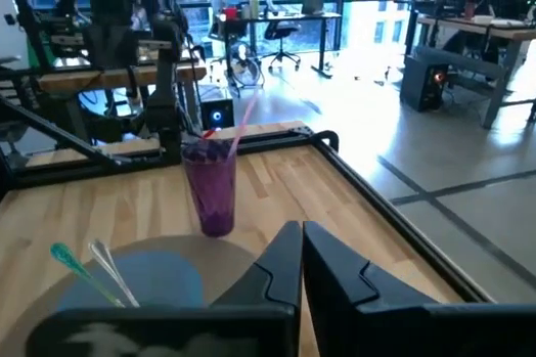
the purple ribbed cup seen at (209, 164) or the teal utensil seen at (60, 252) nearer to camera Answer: The teal utensil
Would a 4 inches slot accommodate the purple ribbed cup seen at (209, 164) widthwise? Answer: Yep
